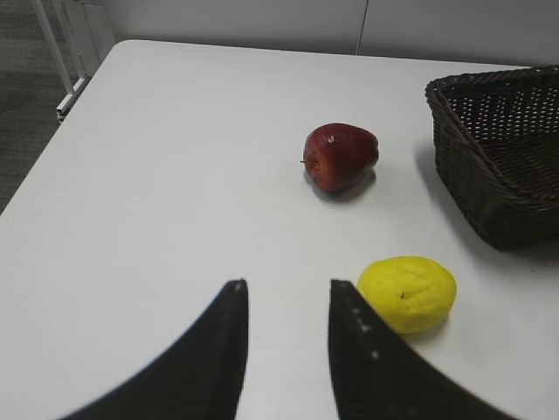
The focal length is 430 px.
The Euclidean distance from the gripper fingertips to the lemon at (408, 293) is 235 mm.
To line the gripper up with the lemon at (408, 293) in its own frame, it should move 95 mm right and 112 mm down.
